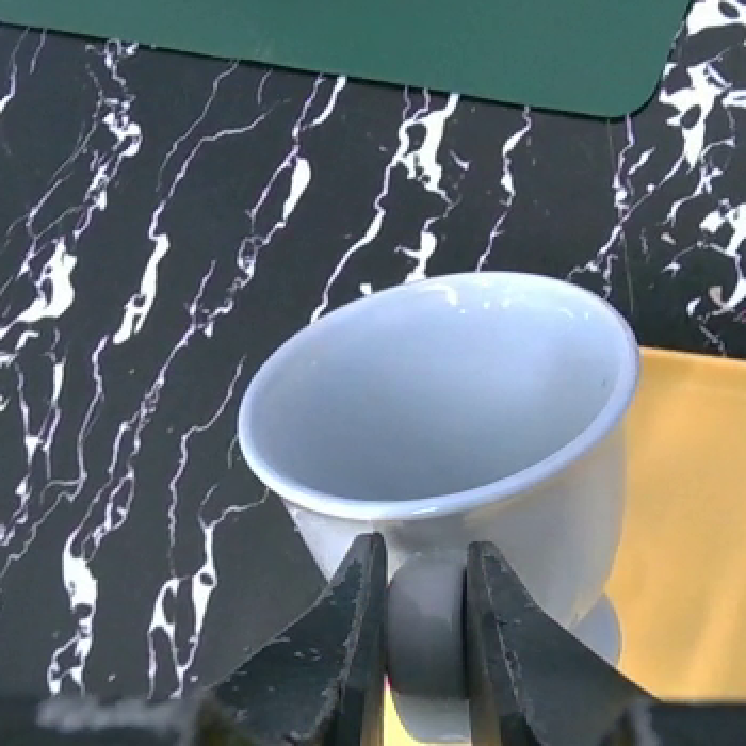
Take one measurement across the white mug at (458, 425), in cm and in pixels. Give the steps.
Real size ≈ 8.8 cm
Endpoints: (373, 294), (583, 617)
Size in the image = √((583 − 373)² + (617 − 294)²) = 385 px
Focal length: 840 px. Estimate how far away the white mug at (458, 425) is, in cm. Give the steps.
Depth = focal length × real size / size in the image = 840 × 8.8 / 385 = 19.2 cm
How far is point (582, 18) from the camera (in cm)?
31.6
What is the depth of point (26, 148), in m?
0.414
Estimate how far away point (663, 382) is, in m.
0.275
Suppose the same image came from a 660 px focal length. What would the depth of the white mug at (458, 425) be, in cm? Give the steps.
Depth = focal length × real size / size in the image = 660 × 8.8 / 385 = 15.1 cm
